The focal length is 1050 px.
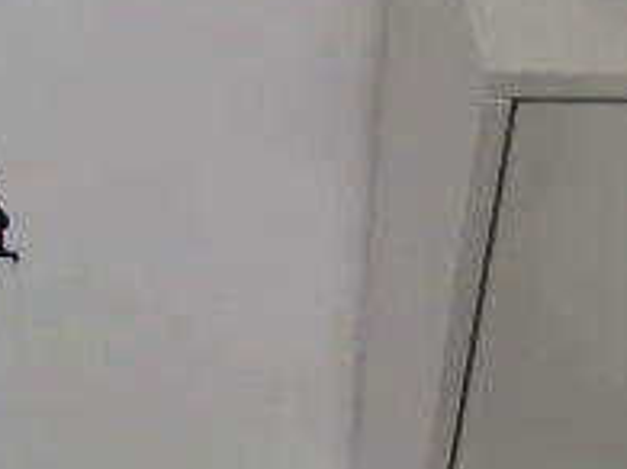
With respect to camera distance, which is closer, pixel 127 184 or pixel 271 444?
pixel 127 184

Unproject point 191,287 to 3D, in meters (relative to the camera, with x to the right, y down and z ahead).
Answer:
(-0.085, 0.037, 0.716)

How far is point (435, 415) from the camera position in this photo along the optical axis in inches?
15.78

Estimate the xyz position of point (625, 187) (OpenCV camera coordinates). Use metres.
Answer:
(0.098, -0.015, 0.332)

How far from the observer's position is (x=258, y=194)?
0.671 metres

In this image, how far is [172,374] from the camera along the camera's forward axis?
0.770 meters

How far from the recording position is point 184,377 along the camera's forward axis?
77.3cm

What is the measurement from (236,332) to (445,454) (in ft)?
1.127

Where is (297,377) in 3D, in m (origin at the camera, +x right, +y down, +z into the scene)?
(-0.014, 0.107, 0.778)

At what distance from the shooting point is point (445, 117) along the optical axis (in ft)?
1.222

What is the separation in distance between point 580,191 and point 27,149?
0.409 metres

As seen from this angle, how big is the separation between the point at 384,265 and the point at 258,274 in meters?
0.148

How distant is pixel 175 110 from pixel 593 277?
13.37 inches

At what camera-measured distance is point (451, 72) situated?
0.367 m

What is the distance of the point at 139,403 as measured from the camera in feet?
2.592

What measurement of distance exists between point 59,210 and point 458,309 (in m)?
0.379

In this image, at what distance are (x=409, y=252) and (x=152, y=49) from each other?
22.3 centimetres

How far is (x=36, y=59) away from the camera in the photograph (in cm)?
60.6

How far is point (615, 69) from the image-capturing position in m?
0.308
